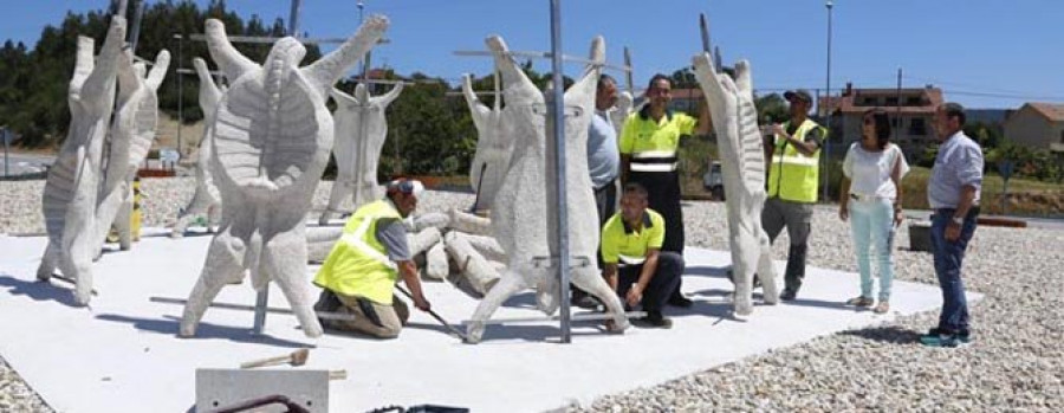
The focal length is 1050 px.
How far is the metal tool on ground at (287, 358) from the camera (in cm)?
519.7
